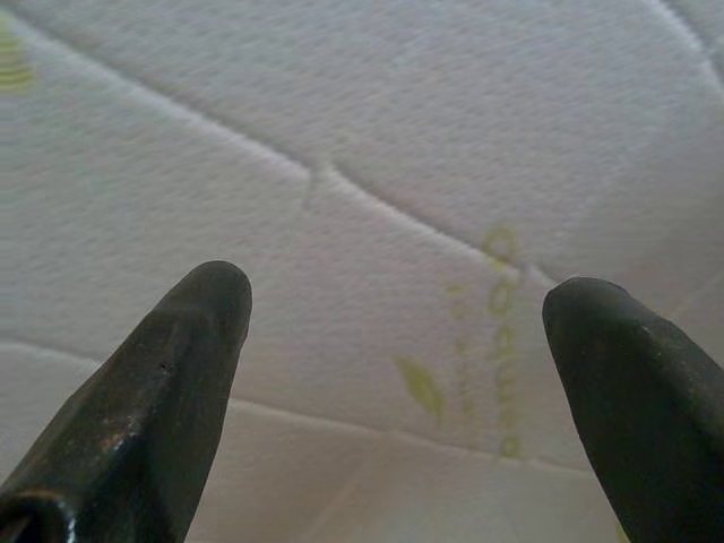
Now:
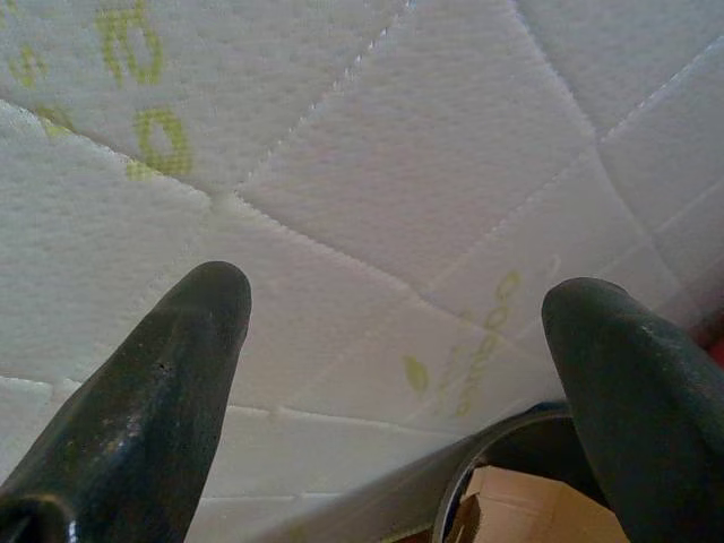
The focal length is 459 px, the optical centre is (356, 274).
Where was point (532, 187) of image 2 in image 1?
hidden
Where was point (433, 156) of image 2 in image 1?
hidden
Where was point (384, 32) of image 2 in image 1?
hidden
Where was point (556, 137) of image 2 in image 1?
hidden
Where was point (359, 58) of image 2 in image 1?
hidden
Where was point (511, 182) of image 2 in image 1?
hidden
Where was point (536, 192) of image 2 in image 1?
hidden
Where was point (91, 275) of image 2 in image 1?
[466, 516]
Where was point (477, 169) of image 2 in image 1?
hidden
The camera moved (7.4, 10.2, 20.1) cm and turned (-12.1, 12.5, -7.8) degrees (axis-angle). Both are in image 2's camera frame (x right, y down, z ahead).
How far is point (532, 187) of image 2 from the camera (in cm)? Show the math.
Match in image 1: hidden, so can't triangulate
Depth by eye ~ 19.5 cm
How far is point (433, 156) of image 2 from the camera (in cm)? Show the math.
Match in image 1: hidden, so can't triangulate
Depth by eye ~ 16.6 cm
